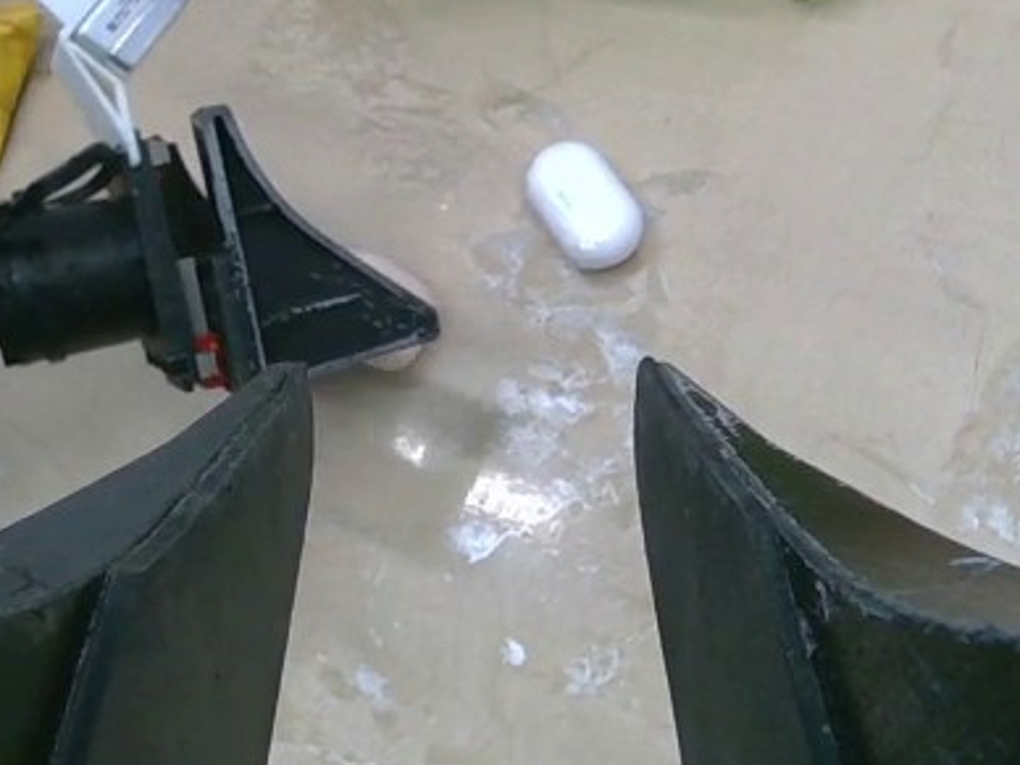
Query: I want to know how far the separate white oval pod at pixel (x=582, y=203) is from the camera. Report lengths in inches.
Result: 18.2
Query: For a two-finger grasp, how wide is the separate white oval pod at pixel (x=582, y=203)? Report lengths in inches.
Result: 1.5
